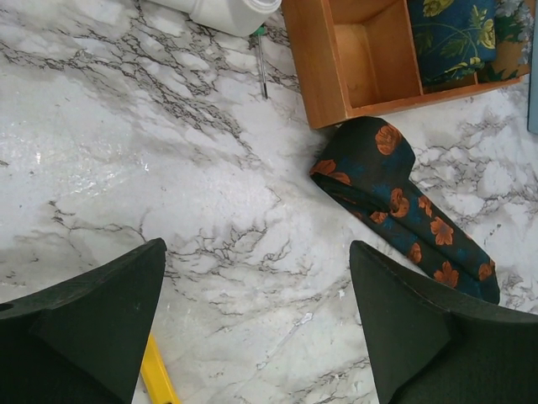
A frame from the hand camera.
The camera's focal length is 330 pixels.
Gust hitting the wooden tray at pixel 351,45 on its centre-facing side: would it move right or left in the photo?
right

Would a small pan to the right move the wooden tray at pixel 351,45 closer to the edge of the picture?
no

